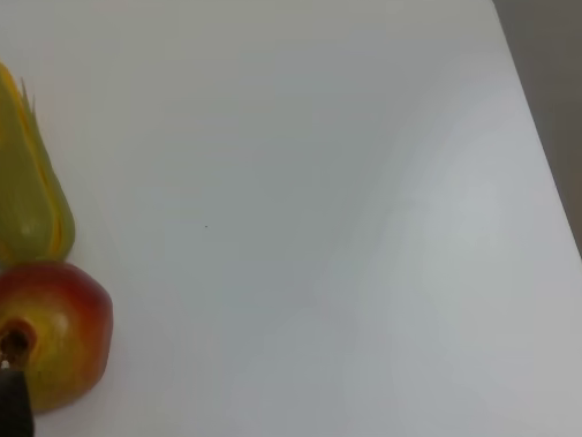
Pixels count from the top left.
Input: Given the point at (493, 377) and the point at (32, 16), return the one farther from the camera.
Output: the point at (32, 16)
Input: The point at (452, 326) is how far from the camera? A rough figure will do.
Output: 42 cm
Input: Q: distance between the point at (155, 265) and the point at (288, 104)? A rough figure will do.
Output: 18 cm
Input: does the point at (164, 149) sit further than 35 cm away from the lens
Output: yes
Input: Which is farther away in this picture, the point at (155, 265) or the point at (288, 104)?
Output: the point at (288, 104)
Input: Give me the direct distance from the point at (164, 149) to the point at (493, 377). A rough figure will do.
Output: 28 cm
